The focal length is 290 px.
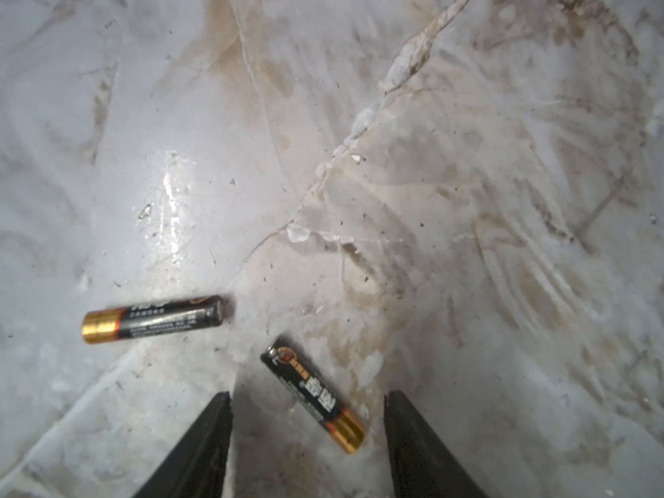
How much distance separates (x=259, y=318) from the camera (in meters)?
0.104

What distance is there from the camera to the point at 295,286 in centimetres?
10.6

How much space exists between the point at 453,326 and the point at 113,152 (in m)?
0.141

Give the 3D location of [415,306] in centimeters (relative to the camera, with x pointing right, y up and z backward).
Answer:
(3.1, -2.0, -11.3)

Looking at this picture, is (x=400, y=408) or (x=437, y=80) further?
(x=437, y=80)

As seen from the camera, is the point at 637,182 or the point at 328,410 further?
the point at 637,182

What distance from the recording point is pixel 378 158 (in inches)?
4.48

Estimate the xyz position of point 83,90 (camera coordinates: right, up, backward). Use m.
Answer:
(-0.092, 0.055, -0.098)

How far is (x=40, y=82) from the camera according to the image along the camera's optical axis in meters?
0.096

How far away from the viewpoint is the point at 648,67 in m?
0.134

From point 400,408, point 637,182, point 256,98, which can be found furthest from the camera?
point 637,182

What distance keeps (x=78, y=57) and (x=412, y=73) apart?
0.128 m

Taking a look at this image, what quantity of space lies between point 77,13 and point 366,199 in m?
0.127

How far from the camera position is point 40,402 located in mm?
91

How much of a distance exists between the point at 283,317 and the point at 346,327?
24mm

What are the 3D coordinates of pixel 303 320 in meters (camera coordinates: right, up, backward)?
(-0.011, -0.025, -0.106)

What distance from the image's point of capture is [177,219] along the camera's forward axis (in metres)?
0.101

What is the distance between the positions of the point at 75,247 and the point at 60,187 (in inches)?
0.84

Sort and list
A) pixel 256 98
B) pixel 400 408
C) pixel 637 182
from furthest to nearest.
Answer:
pixel 637 182, pixel 256 98, pixel 400 408

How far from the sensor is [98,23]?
0.100 meters

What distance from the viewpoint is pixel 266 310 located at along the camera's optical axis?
104mm

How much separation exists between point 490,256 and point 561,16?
10.3 cm
